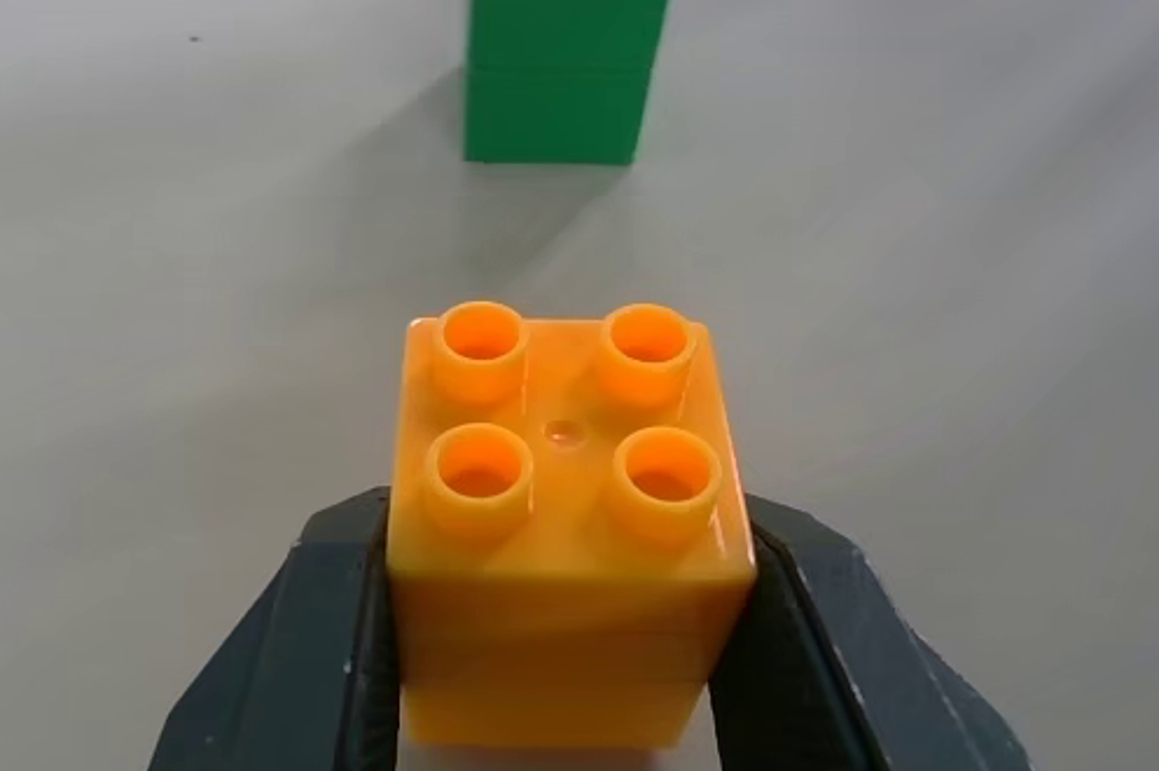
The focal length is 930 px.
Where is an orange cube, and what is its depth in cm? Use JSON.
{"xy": [568, 526], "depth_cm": 8.0}
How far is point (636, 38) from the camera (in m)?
0.157
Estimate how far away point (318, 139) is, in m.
0.180
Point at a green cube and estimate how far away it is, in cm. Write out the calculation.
Pixel: (568, 26)
Endpoints: (469, 28), (660, 32)
Span in pixels = sqrt((660 - 469)^2 + (32 - 28)^2) = 191 px
Real span: about 3.3 cm
Depth = focal length * real span / span in pixels = 930 * 3.3 / 191 = 16.1 cm
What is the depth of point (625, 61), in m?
0.160
